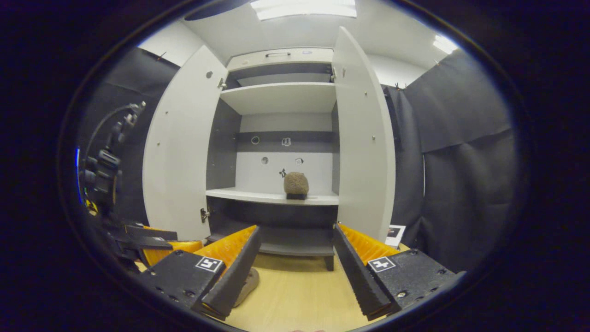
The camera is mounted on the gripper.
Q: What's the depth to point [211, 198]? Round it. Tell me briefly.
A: Somewhere near 19 inches.
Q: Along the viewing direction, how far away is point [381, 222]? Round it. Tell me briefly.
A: Point [381, 222] sits about 7 inches away.
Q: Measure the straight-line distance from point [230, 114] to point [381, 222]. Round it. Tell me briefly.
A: Best guess: 29 inches.
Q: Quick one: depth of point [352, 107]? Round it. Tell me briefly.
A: 12 inches, roughly.
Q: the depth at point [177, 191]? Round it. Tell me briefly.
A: It's roughly 12 inches from the lens.
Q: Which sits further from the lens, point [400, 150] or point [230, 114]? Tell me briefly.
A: Probably point [400, 150].
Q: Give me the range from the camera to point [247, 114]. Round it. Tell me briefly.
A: It's roughly 29 inches from the lens.
